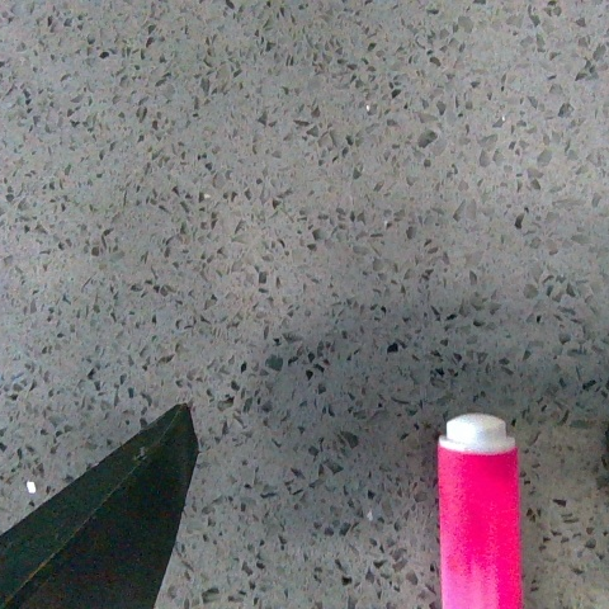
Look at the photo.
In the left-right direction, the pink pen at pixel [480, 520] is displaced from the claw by 0.6 in right.
